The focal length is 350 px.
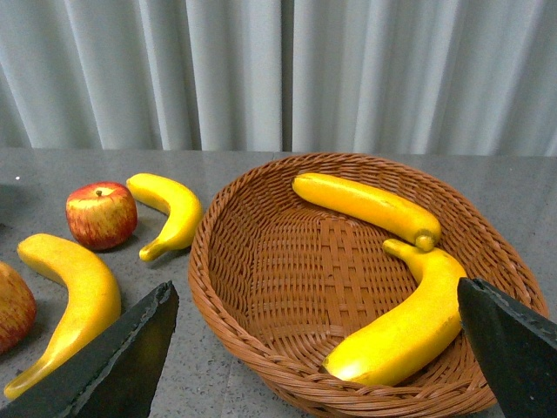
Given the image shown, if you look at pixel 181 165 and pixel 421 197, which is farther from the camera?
pixel 181 165

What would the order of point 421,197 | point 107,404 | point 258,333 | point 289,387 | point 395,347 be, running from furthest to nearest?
point 421,197
point 258,333
point 395,347
point 289,387
point 107,404

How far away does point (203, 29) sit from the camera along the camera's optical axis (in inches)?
21.65

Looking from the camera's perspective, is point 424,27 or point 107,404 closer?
point 107,404

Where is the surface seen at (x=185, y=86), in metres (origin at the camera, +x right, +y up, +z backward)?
(-0.169, 0.229, -0.625)

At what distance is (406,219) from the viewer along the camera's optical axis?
344 mm

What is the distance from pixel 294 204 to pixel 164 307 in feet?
1.128

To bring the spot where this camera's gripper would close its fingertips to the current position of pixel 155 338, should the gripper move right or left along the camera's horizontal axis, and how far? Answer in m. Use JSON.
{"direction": "left", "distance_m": 0.038}

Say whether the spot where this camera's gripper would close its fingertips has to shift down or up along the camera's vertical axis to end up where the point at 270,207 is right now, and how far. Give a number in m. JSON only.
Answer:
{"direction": "up", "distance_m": 0.029}

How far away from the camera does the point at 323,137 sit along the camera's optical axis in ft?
2.168

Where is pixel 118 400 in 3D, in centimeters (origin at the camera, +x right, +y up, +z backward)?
(-3.3, -3.8, -7.0)

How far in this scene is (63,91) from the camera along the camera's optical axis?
625 mm

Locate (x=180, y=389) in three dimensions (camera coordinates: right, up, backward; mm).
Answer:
(-69, -123, -240)

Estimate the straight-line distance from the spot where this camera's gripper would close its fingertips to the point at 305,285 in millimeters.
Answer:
220

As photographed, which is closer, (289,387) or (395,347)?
(289,387)

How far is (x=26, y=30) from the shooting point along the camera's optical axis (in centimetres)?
56.0

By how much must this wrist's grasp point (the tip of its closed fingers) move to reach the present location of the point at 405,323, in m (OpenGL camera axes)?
(0.075, -0.050, -0.127)

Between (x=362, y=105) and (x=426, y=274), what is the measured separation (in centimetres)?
40.8

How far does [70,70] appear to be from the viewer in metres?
0.613

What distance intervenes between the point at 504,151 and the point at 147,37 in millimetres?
668

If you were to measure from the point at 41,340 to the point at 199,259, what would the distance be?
0.484 feet

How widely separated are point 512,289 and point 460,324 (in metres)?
0.046

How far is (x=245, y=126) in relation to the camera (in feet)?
2.150

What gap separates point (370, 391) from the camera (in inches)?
6.72

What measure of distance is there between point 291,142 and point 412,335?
0.490 metres

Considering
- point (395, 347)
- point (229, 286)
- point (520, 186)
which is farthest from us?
point (520, 186)

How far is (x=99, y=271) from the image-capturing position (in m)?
0.301
